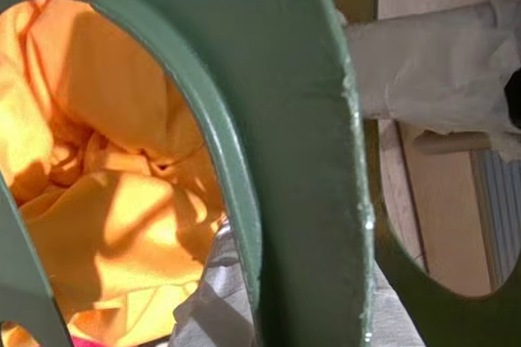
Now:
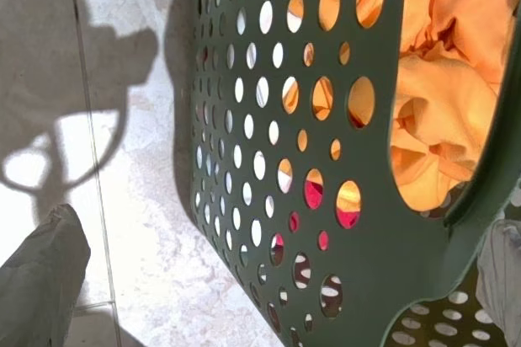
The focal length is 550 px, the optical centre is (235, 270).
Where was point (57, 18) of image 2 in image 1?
out of view
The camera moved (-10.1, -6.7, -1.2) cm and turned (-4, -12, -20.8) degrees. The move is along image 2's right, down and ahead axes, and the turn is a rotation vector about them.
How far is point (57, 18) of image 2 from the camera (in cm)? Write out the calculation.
Same point in image 1: out of view, so can't triangulate
Estimated depth: about 43.7 cm
